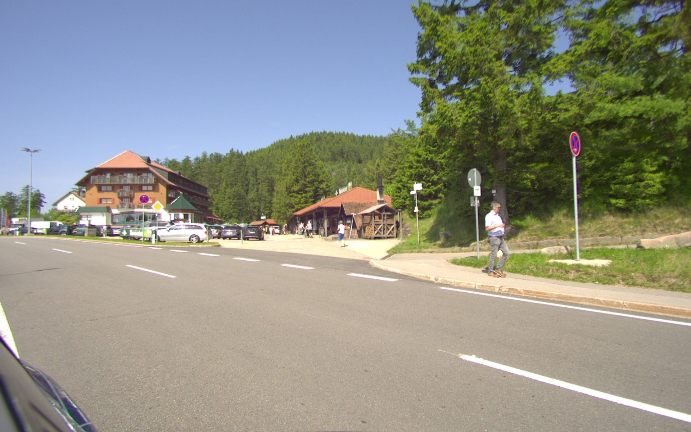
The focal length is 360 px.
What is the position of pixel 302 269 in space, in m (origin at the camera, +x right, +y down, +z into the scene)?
(-1.12, 1.58, 10.64)

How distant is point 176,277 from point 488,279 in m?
7.77

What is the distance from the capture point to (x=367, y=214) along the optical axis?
32.1 metres

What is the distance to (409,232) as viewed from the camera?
25.7 m

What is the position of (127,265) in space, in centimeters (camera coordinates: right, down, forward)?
(-714, 167, 1205)

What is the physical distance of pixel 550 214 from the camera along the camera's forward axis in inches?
598

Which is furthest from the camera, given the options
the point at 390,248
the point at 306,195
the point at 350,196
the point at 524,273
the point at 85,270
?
the point at 306,195

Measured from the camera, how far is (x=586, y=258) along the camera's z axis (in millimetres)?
9179

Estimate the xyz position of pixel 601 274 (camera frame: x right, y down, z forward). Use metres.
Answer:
(5.96, 1.31, 8.18)

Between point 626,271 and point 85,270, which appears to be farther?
point 85,270

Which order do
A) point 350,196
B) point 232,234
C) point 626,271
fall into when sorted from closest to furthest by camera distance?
point 626,271
point 232,234
point 350,196

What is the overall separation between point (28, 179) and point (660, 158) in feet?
197

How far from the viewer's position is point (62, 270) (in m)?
11.3

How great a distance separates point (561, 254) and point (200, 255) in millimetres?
13398

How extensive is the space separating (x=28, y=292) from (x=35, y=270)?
194 inches

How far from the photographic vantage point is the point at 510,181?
15250 millimetres

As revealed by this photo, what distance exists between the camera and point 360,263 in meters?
12.6

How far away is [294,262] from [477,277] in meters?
6.19

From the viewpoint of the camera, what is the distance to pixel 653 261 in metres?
8.00

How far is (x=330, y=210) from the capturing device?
131 ft

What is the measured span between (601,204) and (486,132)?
5.10 metres

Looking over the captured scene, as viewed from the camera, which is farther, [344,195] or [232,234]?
[344,195]

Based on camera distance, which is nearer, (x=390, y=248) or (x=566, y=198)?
(x=566, y=198)
